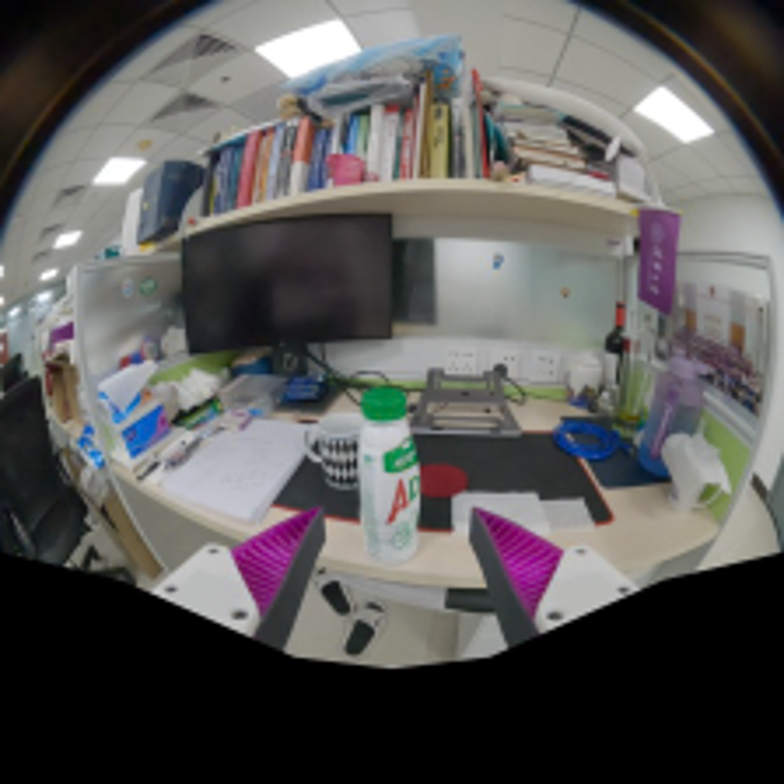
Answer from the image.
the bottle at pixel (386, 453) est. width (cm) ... 4.9
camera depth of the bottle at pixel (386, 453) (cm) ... 24.9
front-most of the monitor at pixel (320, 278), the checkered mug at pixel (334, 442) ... checkered mug
